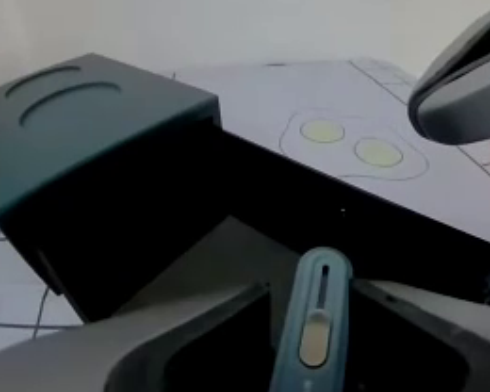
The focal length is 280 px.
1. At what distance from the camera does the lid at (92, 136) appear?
Roughly 15.8 centimeters from the viewpoint.
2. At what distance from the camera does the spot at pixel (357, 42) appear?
Roughly 40.7 centimeters from the viewpoint.
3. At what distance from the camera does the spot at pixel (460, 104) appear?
Roughly 8.4 centimeters from the viewpoint.
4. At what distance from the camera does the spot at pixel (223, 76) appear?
Roughly 39.0 centimeters from the viewpoint.
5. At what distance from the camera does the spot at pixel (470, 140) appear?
Roughly 9.1 centimeters from the viewpoint.
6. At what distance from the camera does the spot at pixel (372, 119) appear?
Roughly 28.1 centimeters from the viewpoint.
